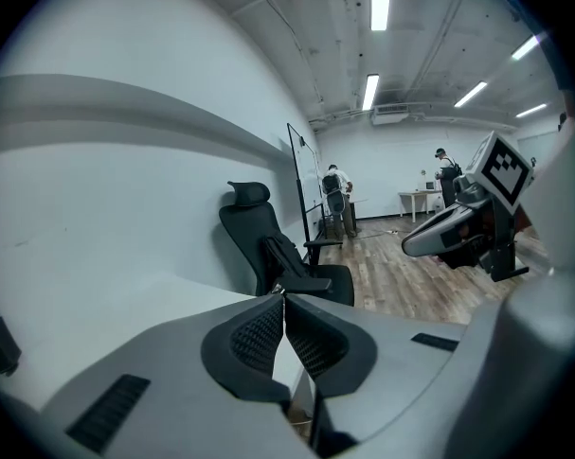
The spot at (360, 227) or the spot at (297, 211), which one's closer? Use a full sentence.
Of the spot at (297, 211) and the spot at (360, 227), nearest the camera position is the spot at (297, 211).

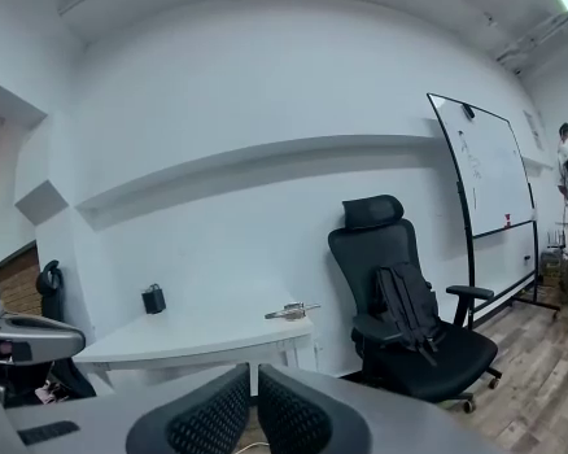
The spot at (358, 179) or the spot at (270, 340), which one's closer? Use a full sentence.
Of the spot at (270, 340) and the spot at (358, 179), nearest the camera position is the spot at (270, 340).

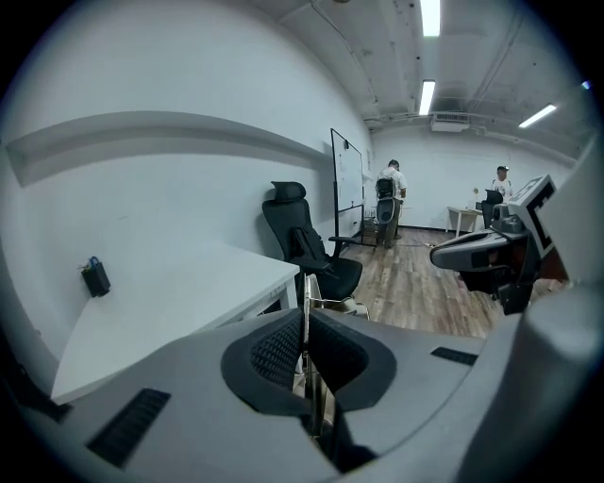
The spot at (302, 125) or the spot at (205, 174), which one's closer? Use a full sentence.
Of the spot at (205, 174) and the spot at (302, 125), nearest the camera position is the spot at (205, 174).

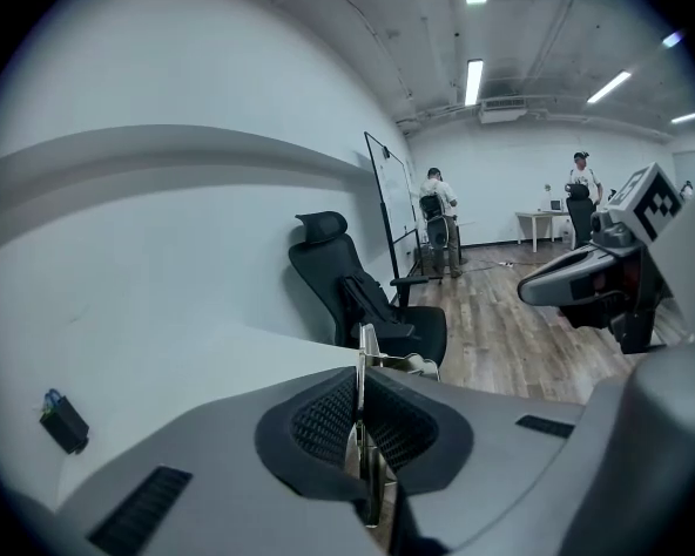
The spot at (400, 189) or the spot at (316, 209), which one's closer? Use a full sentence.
Of the spot at (316, 209) and the spot at (400, 189), nearest the camera position is the spot at (316, 209).

